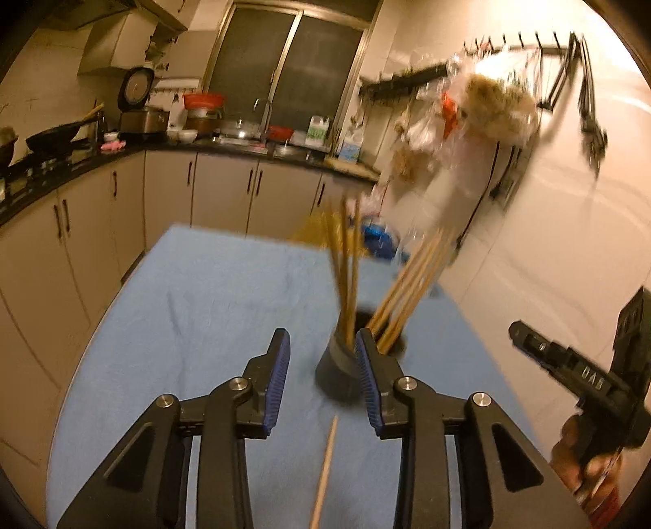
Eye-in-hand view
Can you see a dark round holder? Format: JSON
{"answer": true}
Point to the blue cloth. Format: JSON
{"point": [212, 309]}
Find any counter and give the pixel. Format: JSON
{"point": [227, 148]}
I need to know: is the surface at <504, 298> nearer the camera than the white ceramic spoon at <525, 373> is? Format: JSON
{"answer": null}
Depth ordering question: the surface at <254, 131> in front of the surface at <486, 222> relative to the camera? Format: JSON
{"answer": false}
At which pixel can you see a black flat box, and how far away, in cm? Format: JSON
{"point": null, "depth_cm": null}
